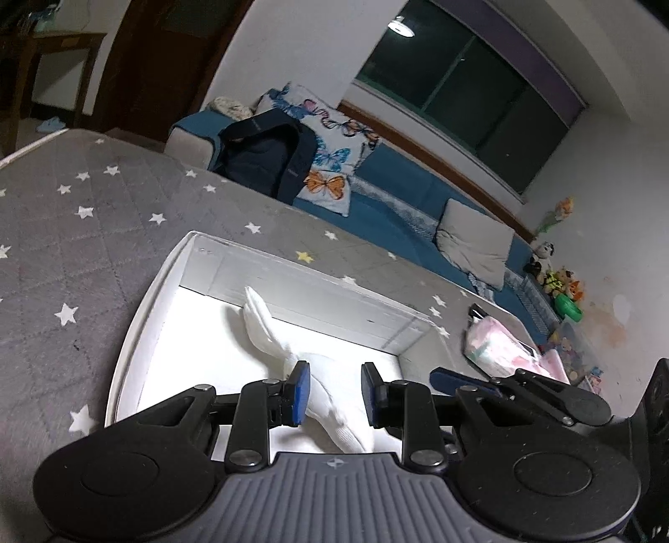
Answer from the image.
Operator: If I'm looking through this camera, how far away is the spot at (x=306, y=66)?
Robot: 5 feet
Operator: Please report the distance between the lens and the spot at (x=536, y=135).
Robot: 7 feet
Operator: The spot at (x=77, y=349) or the spot at (x=421, y=249): which one is nearer the camera?
Robot: the spot at (x=77, y=349)
